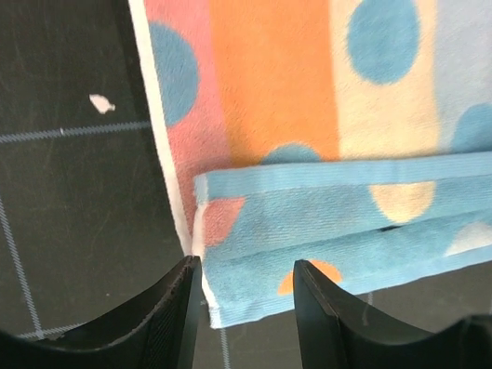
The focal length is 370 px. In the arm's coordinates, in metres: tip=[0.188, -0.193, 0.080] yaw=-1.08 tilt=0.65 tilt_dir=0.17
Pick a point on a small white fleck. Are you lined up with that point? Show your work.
Small white fleck: pixel (99, 101)
Going straight down, the gripper lands at: (225, 235)
Error right in the image ≈ -0.059 m
Error up in the image ≈ 0.069 m
Image right, in the arm's axes = (cos(yaw), sin(yaw)) = (cos(-1.08), sin(-1.08)) = (0.471, -0.882)
Image up, in the arm's axes = (-sin(yaw), cos(yaw)) = (0.882, 0.471)
Move = error right × image right + error up × image up = -0.059 × (0.471, -0.882) + 0.069 × (0.882, 0.471) = (0.033, 0.085) m
Goal = tip + move = (0.188, -0.193) + (0.033, 0.085) = (0.221, -0.108) m
Length of the move = √(0.033² + 0.085²) = 0.091 m
Lined up (within 0.02 m)? 0.091 ≥ 0.02, so no
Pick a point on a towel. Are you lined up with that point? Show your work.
Towel: pixel (364, 138)
Going straight down, the gripper lands at: (225, 235)
Error right in the image ≈ 0.080 m
Error up in the image ≈ 0.050 m
Image right, in the arm's axes = (cos(yaw), sin(yaw)) = (cos(-1.08), sin(-1.08)) = (0.471, -0.882)
Image up, in the arm's axes = (-sin(yaw), cos(yaw)) = (0.882, 0.471)
Move = error right × image right + error up × image up = 0.080 × (0.471, -0.882) + 0.050 × (0.882, 0.471) = (0.082, -0.047) m
Goal = tip + move = (0.188, -0.193) + (0.082, -0.047) = (0.270, -0.240) m
Length of the move = √(0.082² + (-0.047)²) = 0.095 m
Lined up (within 0.02 m)? 0.095 ≥ 0.02, so no
